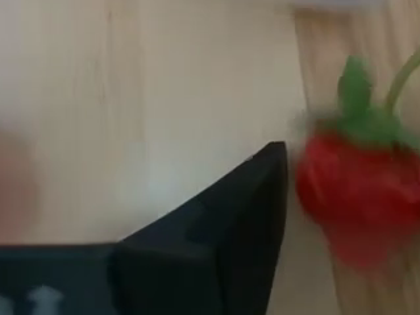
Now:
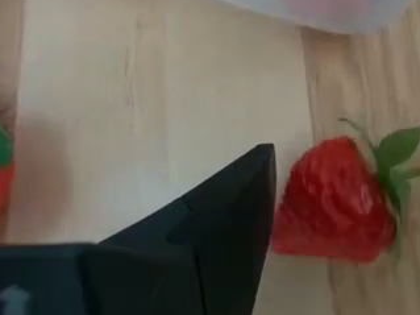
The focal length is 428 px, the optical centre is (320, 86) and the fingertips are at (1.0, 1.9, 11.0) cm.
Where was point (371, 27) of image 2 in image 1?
[372, 0]
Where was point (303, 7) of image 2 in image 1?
out of view
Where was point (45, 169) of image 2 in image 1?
[12, 180]
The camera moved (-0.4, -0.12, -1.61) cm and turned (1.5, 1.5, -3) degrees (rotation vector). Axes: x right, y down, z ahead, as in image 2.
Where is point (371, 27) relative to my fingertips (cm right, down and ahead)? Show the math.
In image 1: (372, 0)
Lens distortion: small
With the camera's turn undone = (372, 0) rotated by (-1.5, -1.5, 3) degrees = (365, 14)
Parallax in y = 14 - 27 = -13 px
Pixels from centre = 14 - 86 = -72 px
Depth = (focal length * move down - pixels from centre * move ahead) / parallax = (428 * (-0.12) - (-72) * (-1.61)) / (-13) = (-51.36 - 115.92) / (-13) = -167.28 / (-13) = 12.9 cm
Right of the camera = (x - centre x) * depth / focal length = (371 - 320) * 12.9 / 428 = 1.5 cm
Down from the camera = (y - centre y) * depth / focal length = (27 - 86) * 12.9 / 428 = -1.8 cm
From the fingertips = (right, down, depth) - fingertips = (1.5, -1.8, 12.9) - (1.0, 1.9, 11.0) = (0.5, -3.7, 1.9) cm
Between the fingers? no
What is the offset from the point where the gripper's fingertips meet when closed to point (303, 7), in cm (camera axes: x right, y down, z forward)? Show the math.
In image 1: out of view, so can't triangulate
Depth by eye ~ 11.8 cm
Right of the camera = (x - centre x) * depth / focal length = (303 - 320) * 11.8 / 428 = -0.5 cm
Down from the camera = (y - centre y) * depth / focal length = (7 - 86) * 11.8 / 428 = -2.2 cm
From the fingertips = (right, down, depth) - fingertips = (-0.5, -2.2, 11.8) - (1.0, 1.9, 11.0) = (-1.5, -4.1, 0.8) cm
Between the fingers? no
